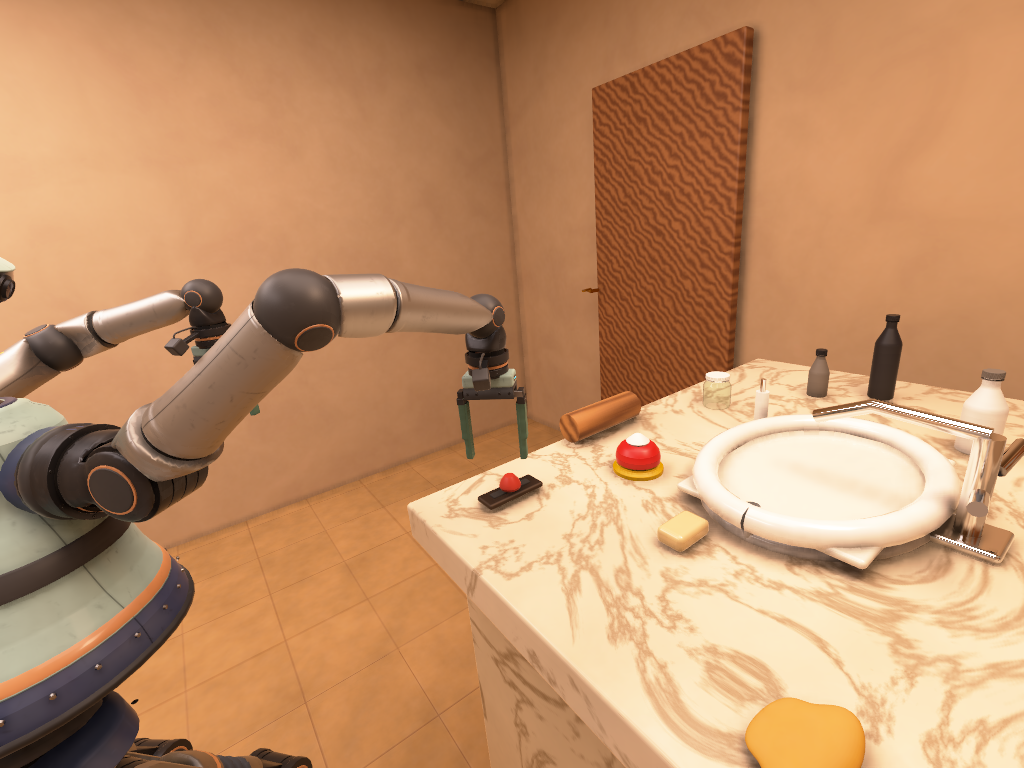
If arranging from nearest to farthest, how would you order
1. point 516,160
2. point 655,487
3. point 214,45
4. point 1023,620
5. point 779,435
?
point 1023,620 < point 655,487 < point 779,435 < point 214,45 < point 516,160

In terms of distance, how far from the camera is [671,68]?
6.564 ft

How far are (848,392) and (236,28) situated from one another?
9.466 feet

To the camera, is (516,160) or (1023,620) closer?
(1023,620)

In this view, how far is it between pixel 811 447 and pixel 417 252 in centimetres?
245.6

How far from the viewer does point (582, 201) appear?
2.683 metres

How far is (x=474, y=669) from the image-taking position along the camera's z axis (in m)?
1.596

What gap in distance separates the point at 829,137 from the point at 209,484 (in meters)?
3.168

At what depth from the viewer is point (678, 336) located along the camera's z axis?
7.560 ft

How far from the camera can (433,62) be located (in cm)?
271.3

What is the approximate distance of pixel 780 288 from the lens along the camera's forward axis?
1.931 m

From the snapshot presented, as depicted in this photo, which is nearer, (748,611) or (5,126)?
(748,611)

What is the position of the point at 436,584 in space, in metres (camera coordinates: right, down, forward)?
(-0.322, 0.856, 2.005)

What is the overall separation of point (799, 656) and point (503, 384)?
0.505 meters

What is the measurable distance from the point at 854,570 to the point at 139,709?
210.8 centimetres

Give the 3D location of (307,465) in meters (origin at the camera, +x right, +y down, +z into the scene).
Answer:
(-1.199, 0.478, 2.754)

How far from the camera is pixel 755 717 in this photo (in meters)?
0.473

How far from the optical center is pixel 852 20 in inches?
60.74

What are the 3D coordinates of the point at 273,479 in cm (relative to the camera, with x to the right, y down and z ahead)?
(-135.0, 54.0, 265.8)

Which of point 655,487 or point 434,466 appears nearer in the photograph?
point 655,487

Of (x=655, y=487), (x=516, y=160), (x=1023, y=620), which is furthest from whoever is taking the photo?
(x=516, y=160)

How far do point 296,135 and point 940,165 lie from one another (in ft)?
8.734

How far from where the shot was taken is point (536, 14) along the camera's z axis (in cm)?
261.6
